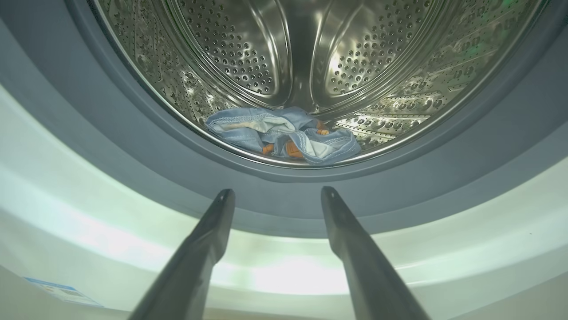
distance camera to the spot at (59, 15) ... 9.8 cm
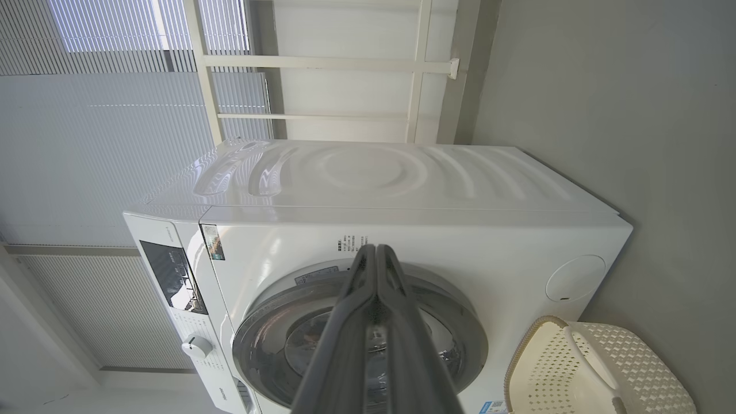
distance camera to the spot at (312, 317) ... 46.2 cm
